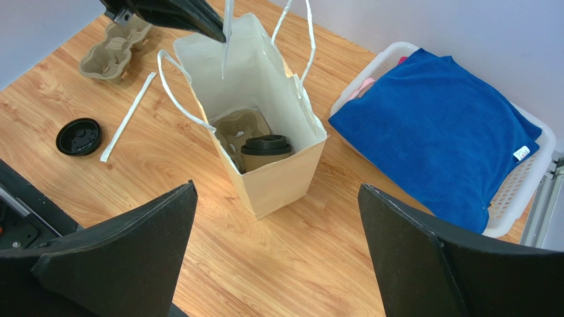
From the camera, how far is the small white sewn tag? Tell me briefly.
Around 19.7 inches.
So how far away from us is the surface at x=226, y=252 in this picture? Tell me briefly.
20.6 inches or so.
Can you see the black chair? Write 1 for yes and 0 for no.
0
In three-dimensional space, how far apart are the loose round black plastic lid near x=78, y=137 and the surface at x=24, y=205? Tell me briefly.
That's roughly 6.4 inches.
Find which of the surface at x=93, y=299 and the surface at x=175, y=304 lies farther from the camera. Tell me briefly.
The surface at x=175, y=304 sits farther back.
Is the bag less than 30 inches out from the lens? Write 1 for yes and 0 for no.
1
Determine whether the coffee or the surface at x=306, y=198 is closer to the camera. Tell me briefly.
The coffee is the nearer one.
